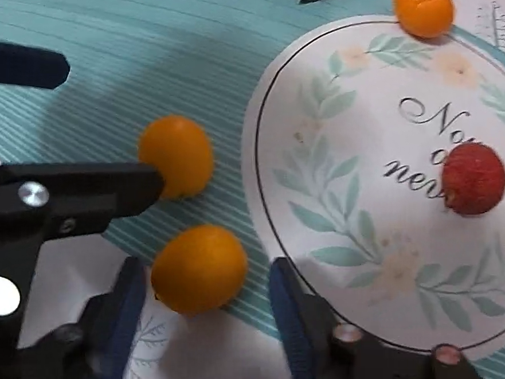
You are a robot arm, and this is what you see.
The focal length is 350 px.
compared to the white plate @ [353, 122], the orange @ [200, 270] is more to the left in this shot.
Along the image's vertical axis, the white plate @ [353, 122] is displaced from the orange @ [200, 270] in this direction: up.
